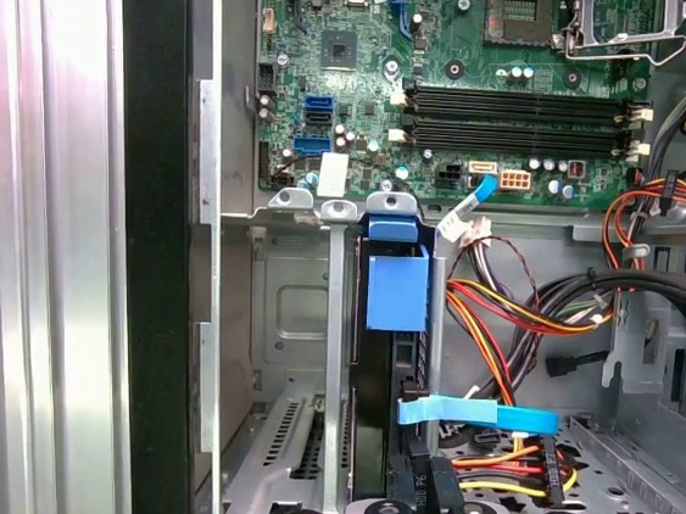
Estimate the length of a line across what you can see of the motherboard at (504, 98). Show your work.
True size ~ 23.7 cm
Opposite edges: (256, 88), (646, 104)
Size in the image = sqrt((646 - 256)**2 + (104 - 88)**2) = 390 px
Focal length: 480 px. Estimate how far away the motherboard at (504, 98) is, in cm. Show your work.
Distance = focal length * true size / size in the image = 480 * 23.7 / 390 = 29.2 cm
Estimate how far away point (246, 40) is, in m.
0.268
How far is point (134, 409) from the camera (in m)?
0.152
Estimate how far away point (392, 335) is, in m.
0.175
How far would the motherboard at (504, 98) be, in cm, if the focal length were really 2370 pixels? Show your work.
Distance = focal length * true size / size in the image = 2370 * 23.7 / 390 = 144.0 cm
